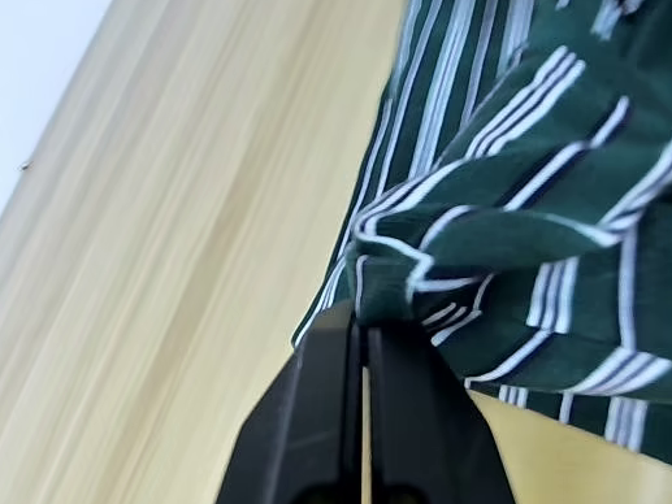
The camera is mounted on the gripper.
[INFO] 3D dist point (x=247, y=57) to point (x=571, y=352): 0.381 metres
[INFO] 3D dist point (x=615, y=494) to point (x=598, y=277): 0.077 metres
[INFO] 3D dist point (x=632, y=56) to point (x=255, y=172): 0.247 metres
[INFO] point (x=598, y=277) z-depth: 0.137 metres
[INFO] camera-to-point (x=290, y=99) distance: 0.332 metres
